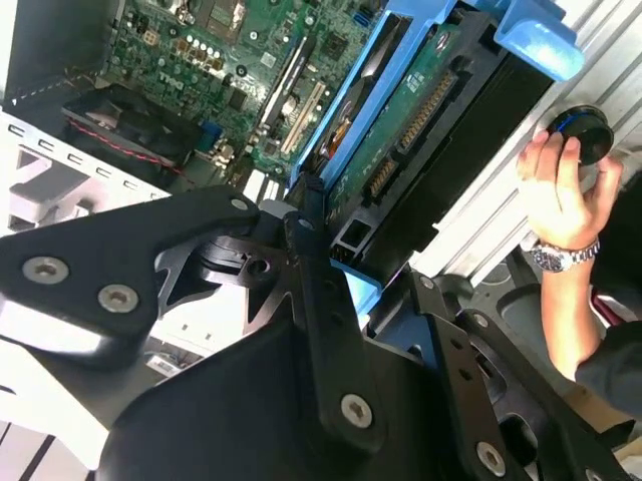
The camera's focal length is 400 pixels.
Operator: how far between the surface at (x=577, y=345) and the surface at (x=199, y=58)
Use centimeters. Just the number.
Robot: 64.9
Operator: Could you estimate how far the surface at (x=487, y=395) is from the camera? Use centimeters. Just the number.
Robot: 8.2
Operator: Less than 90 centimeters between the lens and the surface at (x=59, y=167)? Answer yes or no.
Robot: Yes.
